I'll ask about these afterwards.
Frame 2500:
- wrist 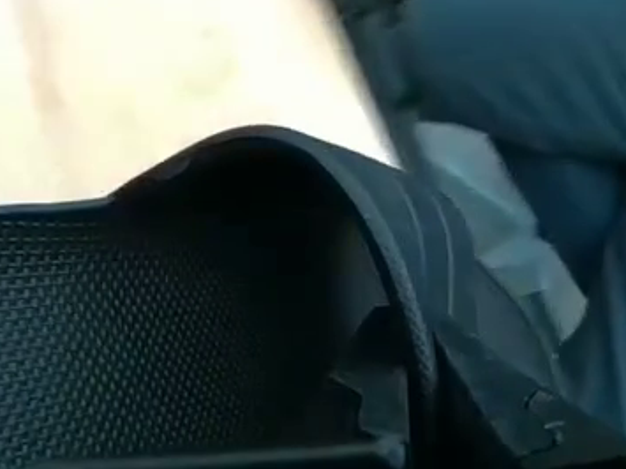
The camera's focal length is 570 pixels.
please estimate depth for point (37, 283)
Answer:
141 mm.
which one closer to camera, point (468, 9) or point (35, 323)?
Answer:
Point (35, 323).
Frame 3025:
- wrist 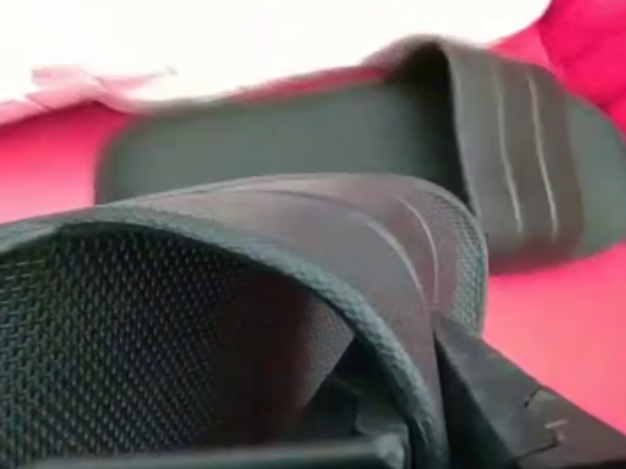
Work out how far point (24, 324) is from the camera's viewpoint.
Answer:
103 mm.
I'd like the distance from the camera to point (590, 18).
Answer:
293 mm.
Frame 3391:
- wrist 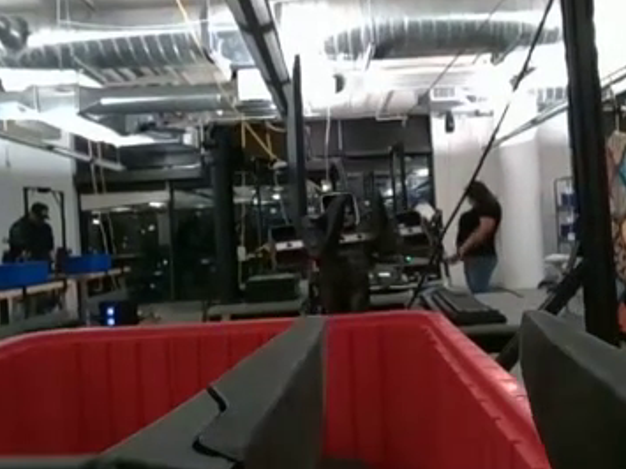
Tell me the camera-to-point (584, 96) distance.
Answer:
749 mm.
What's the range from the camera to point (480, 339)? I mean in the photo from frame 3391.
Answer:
1185 mm.
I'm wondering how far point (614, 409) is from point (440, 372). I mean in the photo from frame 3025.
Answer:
262 mm.
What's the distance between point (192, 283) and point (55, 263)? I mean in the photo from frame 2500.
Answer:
32 mm.
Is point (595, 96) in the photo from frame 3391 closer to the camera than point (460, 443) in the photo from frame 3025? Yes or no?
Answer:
No.
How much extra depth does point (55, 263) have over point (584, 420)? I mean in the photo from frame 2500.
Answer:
81 mm.
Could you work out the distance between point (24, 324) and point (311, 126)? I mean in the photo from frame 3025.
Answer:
176 mm.
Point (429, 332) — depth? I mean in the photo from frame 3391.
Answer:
529 mm.
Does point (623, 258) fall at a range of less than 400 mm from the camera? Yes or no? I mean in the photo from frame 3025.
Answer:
Yes.
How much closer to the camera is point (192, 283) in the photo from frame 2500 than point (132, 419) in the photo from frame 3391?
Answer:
466 mm.
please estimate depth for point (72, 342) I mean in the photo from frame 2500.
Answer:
140 mm.
